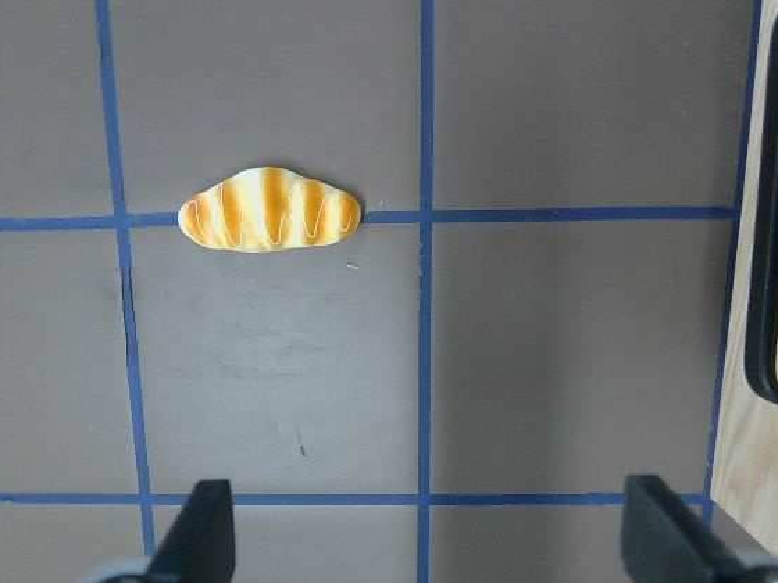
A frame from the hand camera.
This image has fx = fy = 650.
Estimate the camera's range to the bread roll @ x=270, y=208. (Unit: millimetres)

approx. 473 millimetres

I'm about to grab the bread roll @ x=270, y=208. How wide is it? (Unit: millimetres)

approx. 62 millimetres

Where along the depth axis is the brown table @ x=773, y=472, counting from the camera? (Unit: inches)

approx. 17.3 inches

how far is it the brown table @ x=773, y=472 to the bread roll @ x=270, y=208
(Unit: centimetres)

approx. 39.4 centimetres

